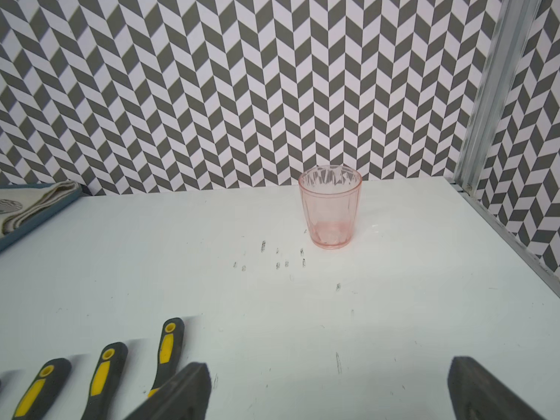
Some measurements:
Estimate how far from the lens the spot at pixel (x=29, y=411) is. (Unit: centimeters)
19.2 centimeters.
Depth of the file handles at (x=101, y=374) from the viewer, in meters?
0.202 meters.
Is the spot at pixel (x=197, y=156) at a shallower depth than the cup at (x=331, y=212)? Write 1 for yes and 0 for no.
0
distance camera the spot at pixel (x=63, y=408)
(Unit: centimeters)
20.0 centimeters.
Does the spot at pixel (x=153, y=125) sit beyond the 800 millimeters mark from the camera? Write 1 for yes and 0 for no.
0
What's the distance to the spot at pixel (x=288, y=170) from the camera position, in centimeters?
46.9 centimeters.
